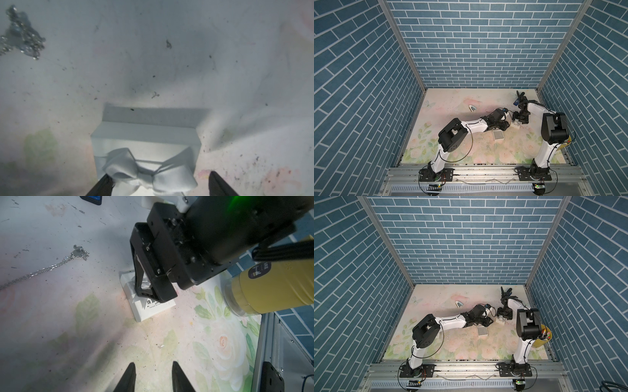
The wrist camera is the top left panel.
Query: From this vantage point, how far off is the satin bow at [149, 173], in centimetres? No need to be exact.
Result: 9 centimetres
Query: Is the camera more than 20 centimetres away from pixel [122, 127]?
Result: No
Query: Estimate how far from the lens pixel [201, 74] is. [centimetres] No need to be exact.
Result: 9 centimetres
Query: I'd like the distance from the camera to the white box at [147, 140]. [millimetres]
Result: 85 millimetres
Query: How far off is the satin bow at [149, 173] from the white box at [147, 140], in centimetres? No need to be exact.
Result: 2 centimetres
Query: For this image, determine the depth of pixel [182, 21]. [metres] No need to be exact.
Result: 0.08 metres
